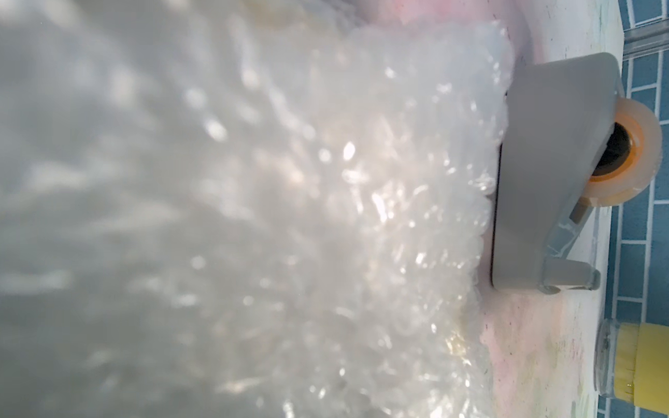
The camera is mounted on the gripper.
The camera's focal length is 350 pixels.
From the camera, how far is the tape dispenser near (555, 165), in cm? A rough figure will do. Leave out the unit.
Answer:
16
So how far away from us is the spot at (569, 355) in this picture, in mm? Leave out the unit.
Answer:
302
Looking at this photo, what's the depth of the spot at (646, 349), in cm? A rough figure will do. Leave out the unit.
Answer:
40
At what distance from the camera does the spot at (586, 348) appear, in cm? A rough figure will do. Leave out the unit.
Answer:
36
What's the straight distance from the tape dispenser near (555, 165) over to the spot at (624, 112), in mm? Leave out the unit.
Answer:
41
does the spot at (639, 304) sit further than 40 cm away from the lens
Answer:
Yes
